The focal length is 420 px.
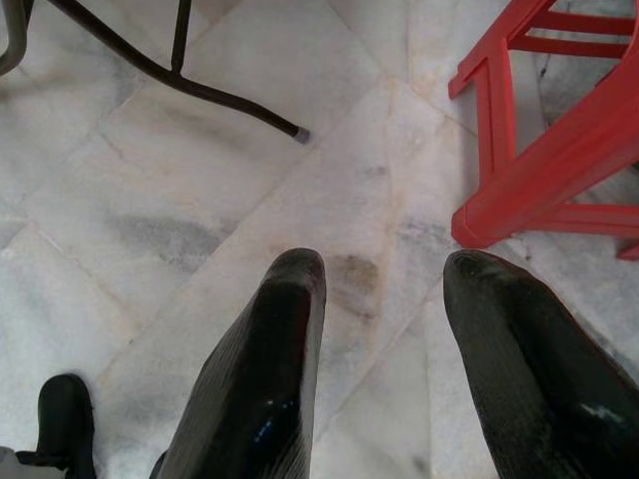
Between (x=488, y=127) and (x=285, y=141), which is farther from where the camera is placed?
(x=285, y=141)

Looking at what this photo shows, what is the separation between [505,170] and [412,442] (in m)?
0.44

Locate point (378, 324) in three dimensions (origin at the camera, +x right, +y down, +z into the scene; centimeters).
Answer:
(10.1, 14.3, 69.7)

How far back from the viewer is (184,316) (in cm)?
68.5

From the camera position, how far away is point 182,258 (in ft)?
2.33

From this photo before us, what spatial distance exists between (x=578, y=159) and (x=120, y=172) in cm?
71.5

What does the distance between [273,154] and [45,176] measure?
0.41 m

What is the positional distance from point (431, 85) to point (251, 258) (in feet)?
1.61

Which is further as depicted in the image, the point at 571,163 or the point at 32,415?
the point at 32,415

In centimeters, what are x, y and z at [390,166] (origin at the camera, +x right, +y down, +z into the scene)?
(13.3, -13.6, 76.7)

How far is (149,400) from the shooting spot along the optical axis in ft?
2.13

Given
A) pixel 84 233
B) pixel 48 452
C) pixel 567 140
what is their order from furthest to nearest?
pixel 84 233
pixel 48 452
pixel 567 140

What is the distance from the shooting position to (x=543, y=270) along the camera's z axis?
733 mm

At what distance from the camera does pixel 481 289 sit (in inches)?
3.10

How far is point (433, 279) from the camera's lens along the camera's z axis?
71.8 cm

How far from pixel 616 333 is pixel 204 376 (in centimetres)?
86.0

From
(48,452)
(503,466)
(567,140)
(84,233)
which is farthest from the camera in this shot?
(84,233)

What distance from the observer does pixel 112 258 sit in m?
0.70

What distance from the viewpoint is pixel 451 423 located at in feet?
2.18

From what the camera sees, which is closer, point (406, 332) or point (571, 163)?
point (571, 163)

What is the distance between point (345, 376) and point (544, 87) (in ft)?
2.29

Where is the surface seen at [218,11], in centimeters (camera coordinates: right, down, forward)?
(-20.8, -47.3, 84.5)

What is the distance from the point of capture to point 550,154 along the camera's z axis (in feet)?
1.64
